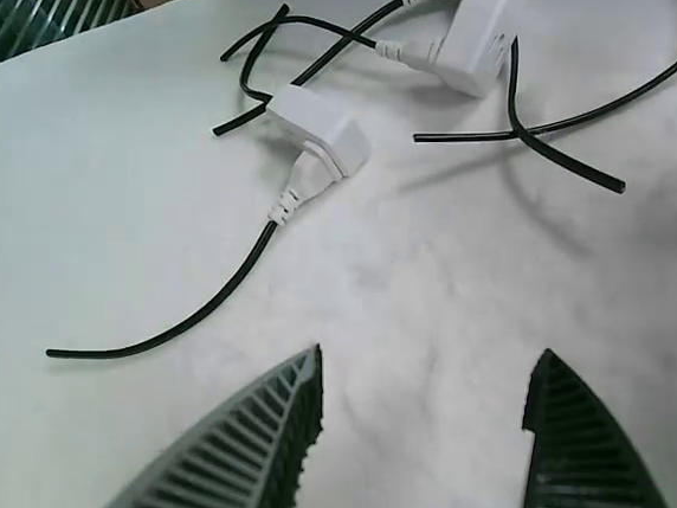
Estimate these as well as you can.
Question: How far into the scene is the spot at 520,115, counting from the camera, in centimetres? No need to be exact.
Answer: Depth: 22 cm.

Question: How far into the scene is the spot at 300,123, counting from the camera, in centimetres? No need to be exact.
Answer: Estimated at 23 cm.

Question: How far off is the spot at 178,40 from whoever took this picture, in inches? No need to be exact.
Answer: The camera is 14 in from the spot at 178,40.

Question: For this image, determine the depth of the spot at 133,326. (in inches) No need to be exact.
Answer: Maybe 9 in.

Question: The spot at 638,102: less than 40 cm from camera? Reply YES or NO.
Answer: YES

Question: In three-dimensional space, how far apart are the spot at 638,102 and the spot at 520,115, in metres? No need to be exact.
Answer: Estimated: 0.04 m.

